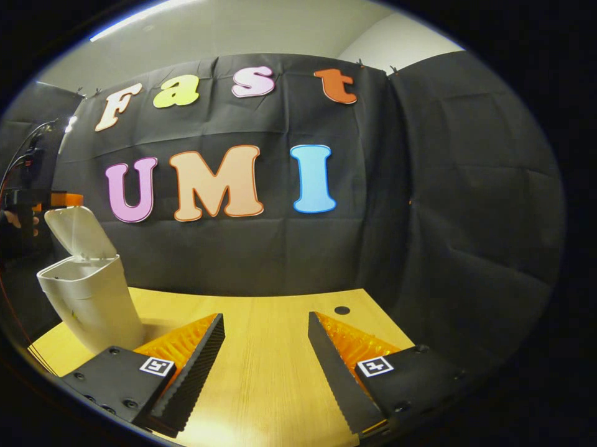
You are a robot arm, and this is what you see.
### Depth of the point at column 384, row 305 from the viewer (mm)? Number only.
889

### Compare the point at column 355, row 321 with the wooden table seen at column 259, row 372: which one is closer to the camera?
wooden table seen at column 259, row 372

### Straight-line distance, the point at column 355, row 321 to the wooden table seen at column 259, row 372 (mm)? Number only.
357

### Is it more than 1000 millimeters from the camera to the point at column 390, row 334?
No

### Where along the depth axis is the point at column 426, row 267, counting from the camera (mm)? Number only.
793

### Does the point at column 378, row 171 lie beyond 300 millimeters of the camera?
Yes

